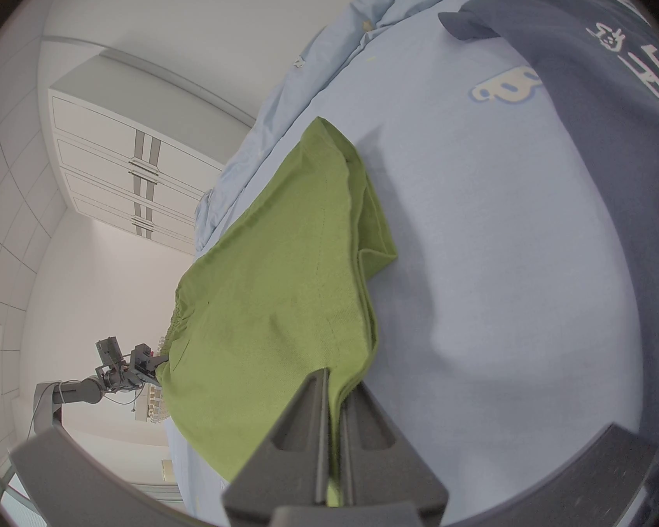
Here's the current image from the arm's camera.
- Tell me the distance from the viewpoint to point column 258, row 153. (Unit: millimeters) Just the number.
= 452
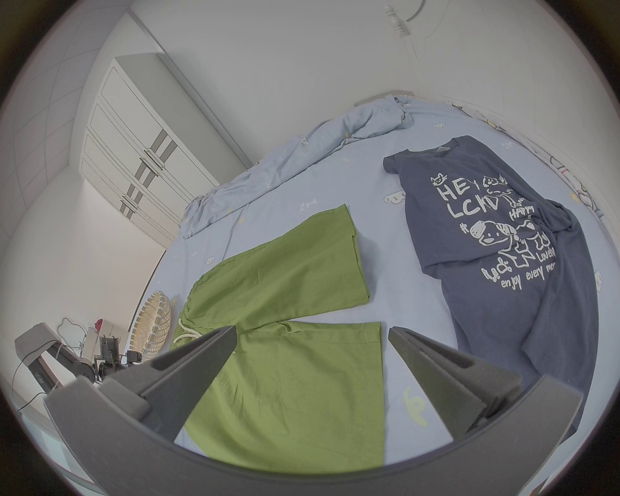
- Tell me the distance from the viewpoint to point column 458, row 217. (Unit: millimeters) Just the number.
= 221
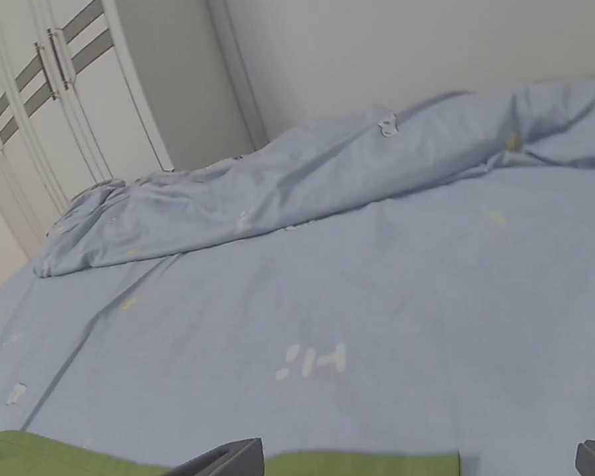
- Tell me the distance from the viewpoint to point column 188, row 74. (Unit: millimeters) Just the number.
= 1285
